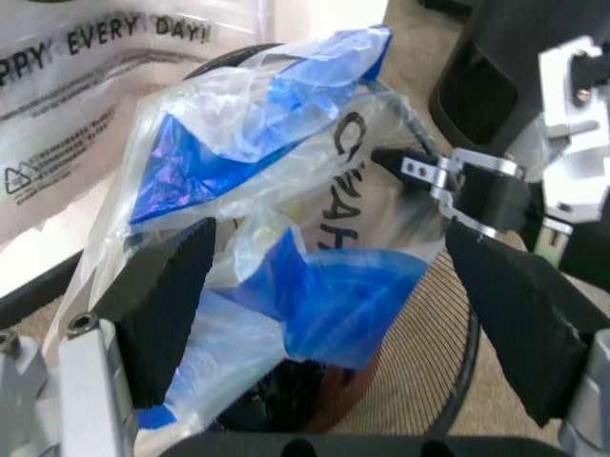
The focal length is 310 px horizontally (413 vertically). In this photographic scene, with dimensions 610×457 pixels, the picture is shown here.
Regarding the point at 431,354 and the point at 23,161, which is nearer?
the point at 23,161

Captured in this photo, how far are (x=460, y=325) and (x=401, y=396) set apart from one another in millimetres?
159

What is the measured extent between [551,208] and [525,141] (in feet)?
1.812

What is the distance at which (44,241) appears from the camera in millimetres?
427

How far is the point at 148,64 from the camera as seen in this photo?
1.090ft

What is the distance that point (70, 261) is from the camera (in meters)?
0.474

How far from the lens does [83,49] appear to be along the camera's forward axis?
283mm

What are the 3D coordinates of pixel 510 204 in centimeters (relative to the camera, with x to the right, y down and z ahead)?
(13.0, -1.3, 19.5)

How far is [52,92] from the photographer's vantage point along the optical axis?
0.899ft

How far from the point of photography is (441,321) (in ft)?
1.824

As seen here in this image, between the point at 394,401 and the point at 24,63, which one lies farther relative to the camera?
the point at 394,401

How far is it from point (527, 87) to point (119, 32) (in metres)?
0.673

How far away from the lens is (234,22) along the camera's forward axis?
30.7 centimetres

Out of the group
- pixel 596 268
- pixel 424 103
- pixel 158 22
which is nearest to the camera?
pixel 596 268

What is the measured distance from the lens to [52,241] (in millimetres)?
436

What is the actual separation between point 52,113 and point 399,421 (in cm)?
52.1

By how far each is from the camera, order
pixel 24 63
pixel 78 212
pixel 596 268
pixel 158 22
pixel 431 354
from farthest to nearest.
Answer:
pixel 431 354 → pixel 78 212 → pixel 158 22 → pixel 24 63 → pixel 596 268

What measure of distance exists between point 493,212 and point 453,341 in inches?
15.84

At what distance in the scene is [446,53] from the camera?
896 millimetres

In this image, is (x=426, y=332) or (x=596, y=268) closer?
(x=596, y=268)

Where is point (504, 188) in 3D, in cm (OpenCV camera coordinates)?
(12.6, -2.0, 19.3)

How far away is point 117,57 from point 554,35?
662 millimetres

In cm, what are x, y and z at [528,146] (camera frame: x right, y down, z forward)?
(45.6, -13.1, 62.6)
